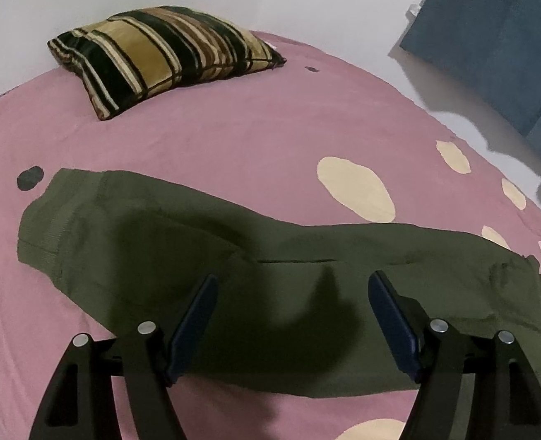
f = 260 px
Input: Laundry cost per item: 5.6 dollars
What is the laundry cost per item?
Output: 5.6 dollars
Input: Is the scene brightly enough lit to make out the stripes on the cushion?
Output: Yes, bright enough
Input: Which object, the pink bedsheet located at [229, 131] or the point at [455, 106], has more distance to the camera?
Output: The point at [455, 106].
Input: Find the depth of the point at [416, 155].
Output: I'd estimate 37.3 cm.
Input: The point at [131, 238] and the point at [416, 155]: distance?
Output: About 42.6 cm apart.
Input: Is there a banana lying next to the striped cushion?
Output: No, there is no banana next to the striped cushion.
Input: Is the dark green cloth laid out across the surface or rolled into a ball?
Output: Laid out across the surface
